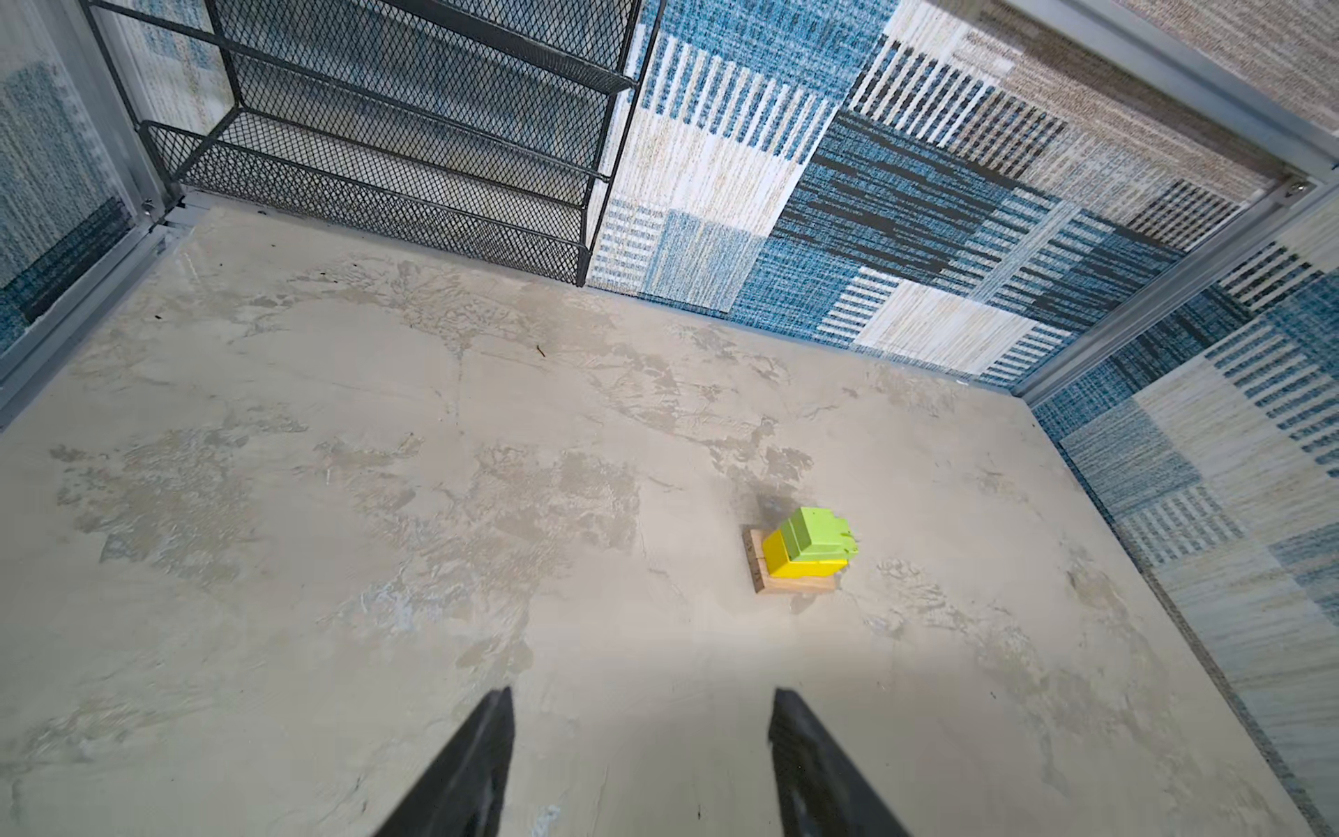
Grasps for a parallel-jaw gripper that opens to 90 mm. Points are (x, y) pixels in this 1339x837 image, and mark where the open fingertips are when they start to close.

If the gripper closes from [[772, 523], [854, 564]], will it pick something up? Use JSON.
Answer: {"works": true}

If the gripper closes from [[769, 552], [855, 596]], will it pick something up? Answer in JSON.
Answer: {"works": false, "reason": "slips"}

